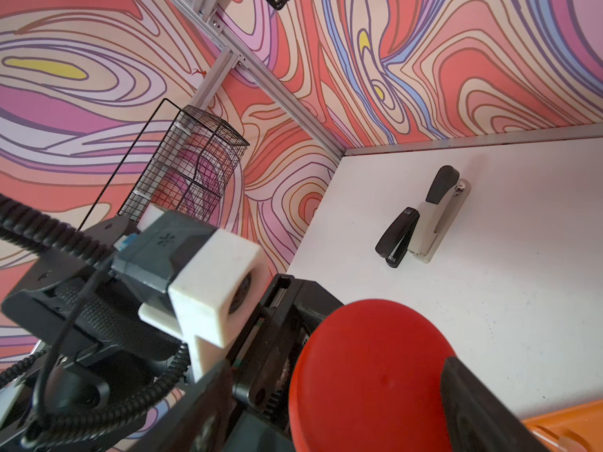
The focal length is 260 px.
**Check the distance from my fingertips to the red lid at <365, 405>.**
1.4 centimetres

